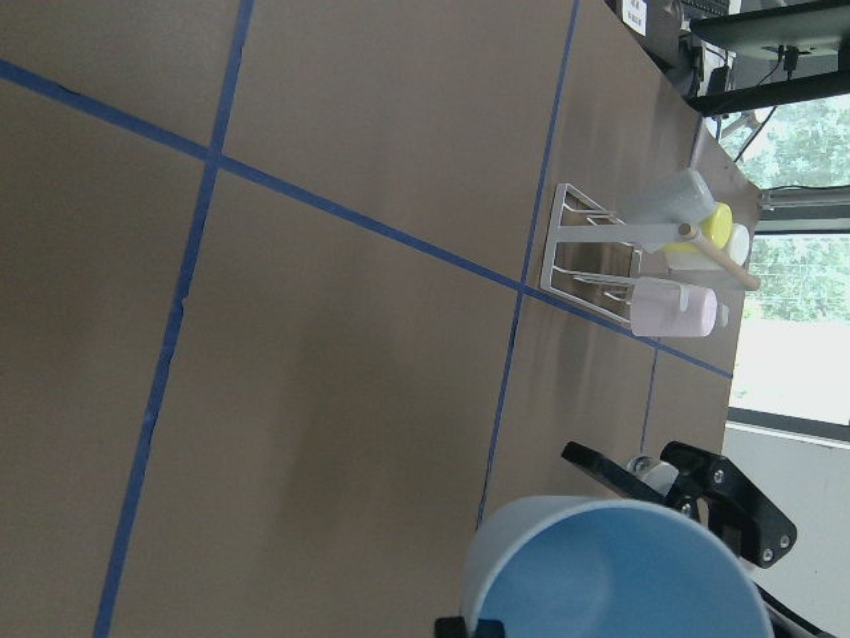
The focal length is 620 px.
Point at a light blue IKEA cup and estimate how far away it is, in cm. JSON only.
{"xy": [559, 565], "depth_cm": 26.6}
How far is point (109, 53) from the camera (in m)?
0.380
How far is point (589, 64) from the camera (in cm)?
78.5
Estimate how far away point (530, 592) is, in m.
0.264
